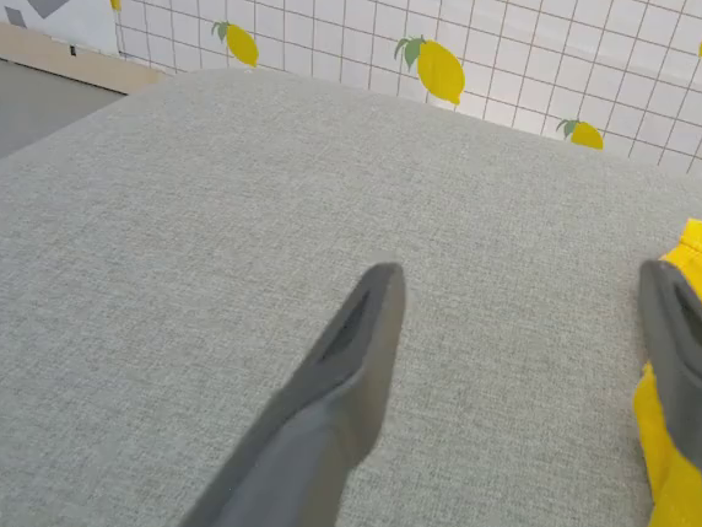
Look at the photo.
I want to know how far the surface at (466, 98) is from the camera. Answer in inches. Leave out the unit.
36.2

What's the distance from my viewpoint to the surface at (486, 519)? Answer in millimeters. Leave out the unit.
186

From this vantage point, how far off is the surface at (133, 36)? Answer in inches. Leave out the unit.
43.4

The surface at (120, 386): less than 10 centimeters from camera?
nope

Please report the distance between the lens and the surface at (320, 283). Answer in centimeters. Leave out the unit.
27.0

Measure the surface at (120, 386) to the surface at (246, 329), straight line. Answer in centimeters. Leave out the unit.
4.5

